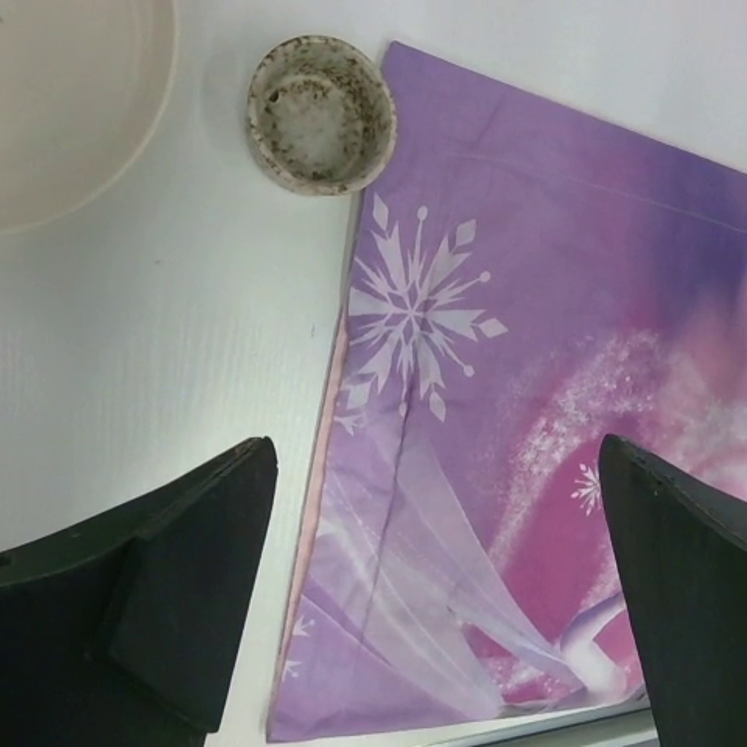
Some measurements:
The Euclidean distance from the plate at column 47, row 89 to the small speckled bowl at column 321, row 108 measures 5 inches.
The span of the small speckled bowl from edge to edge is 3 inches.
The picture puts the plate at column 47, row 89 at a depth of 11 inches.
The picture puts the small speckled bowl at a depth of 13 inches.
